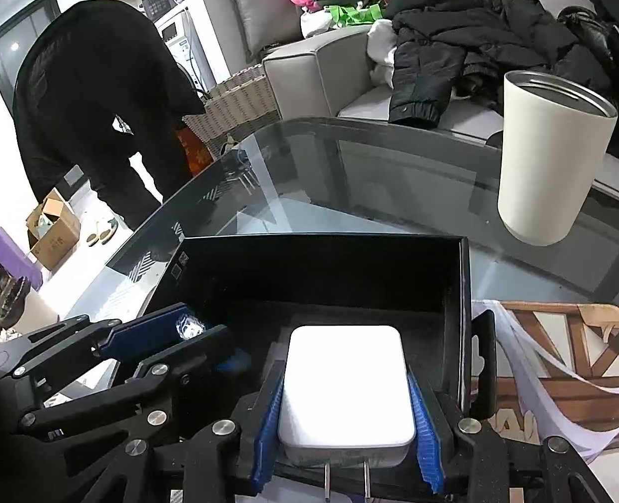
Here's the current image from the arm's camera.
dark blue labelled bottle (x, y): Not visible.
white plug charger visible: True.
